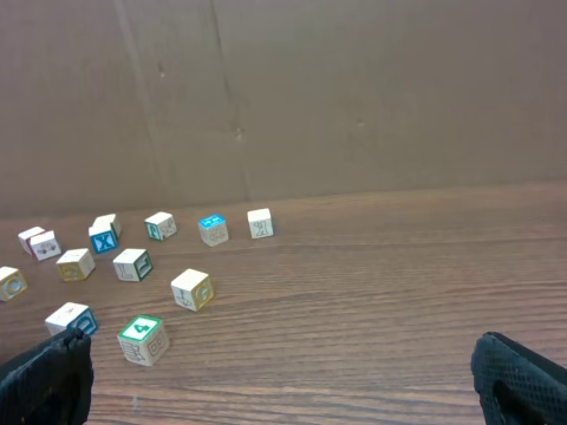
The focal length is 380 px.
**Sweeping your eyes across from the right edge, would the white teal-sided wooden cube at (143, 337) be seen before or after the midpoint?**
after

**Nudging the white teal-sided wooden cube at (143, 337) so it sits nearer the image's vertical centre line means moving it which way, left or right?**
right

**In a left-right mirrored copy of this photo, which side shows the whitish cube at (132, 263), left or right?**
right

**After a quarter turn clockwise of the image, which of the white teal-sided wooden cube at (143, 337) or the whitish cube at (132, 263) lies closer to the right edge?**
the whitish cube

